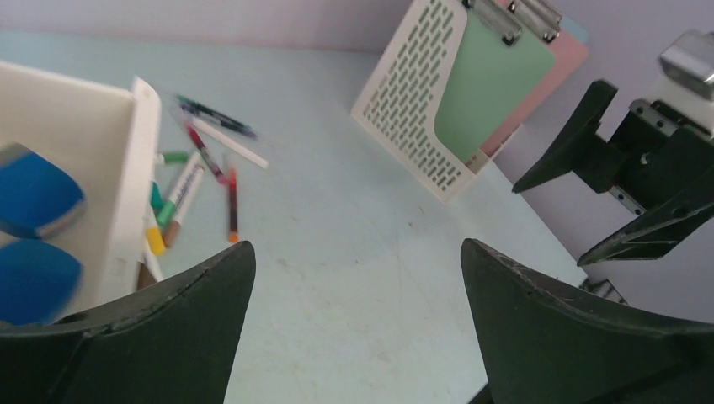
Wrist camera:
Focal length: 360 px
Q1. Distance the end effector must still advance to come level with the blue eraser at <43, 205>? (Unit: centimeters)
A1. Approximately 4.9 centimeters.

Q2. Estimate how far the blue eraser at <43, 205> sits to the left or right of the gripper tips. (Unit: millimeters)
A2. Left by 180 millimeters.

